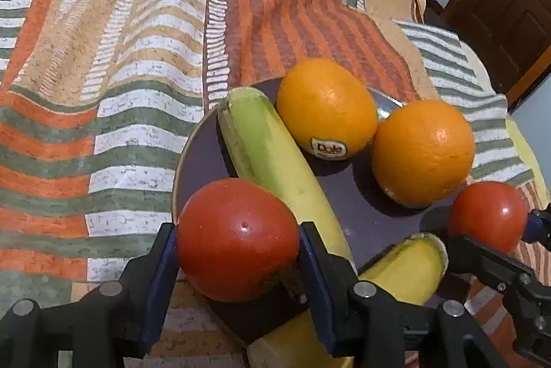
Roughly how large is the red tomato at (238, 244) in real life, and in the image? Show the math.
Physical size ≈ 4.1 cm
Edge pixels: (191, 197), (275, 281)
Size in the image = √((275 − 191)² + (281 − 197)²) = 119 px
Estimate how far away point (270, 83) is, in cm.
20.1
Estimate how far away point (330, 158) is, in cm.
16.4
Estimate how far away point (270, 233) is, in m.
0.10
